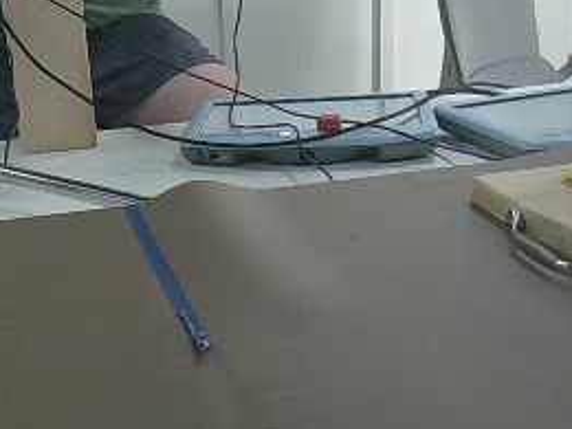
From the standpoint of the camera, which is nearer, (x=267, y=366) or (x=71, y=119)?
(x=267, y=366)

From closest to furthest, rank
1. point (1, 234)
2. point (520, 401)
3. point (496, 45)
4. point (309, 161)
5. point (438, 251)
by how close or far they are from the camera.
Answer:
point (520, 401) < point (438, 251) < point (1, 234) < point (309, 161) < point (496, 45)

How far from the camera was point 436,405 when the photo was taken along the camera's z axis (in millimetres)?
419

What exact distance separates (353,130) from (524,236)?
1.985 feet

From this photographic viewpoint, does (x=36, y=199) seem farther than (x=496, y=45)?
No

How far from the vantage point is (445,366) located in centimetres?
45.2

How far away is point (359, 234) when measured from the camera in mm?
626

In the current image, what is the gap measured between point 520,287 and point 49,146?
33.33 inches

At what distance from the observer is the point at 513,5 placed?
7.837ft

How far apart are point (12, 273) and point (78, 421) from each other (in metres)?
0.189

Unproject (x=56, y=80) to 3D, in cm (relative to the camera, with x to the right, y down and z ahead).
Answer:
(-26.9, -15.6, 120.6)

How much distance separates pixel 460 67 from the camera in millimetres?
2214

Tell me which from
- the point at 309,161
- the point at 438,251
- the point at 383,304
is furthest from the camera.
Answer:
the point at 309,161

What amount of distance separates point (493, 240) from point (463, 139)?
64.1cm

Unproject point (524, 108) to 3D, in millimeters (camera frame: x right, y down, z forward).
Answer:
(287, -126, 1261)

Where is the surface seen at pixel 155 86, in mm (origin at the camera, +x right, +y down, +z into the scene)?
(-194, -188, 1532)

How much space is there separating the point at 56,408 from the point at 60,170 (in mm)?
793

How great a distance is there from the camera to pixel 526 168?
727 mm

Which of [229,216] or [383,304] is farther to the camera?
[229,216]

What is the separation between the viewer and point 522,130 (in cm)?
116.5

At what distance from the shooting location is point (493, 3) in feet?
7.610

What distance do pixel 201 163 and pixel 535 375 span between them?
0.788m

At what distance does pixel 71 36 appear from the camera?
1241mm
